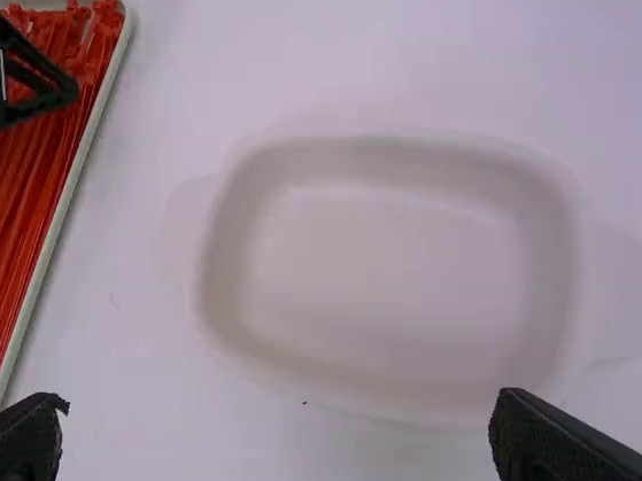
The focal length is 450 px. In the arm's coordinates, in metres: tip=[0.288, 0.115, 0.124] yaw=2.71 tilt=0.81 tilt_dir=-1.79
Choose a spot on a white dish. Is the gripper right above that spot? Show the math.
White dish: at (393, 278)
Where the gripper would land: (340, 412)
Gap right in the image ≈ 0.031 m
Gap up in the image ≈ 0.071 m
Image right, in the arm's axes = (cos(yaw), sin(yaw)) = (cos(2.71), sin(2.71)) = (-0.908, 0.418)
Image up, in the arm's axes = (-sin(yaw), cos(yaw)) = (-0.418, -0.908)
Move = gap right × image right + gap up × image up = 0.031 × (-0.908, 0.418) + 0.071 × (-0.418, -0.908) = (-0.058, -0.052) m
New position = tip + move = (0.288, 0.115) + (-0.058, -0.052) = (0.230, 0.063) m
Length of the move = √((-0.058)² + (-0.052)²) = 0.078 m
Lined up (within 0.02 m)? 0.078 ≥ 0.02, so no
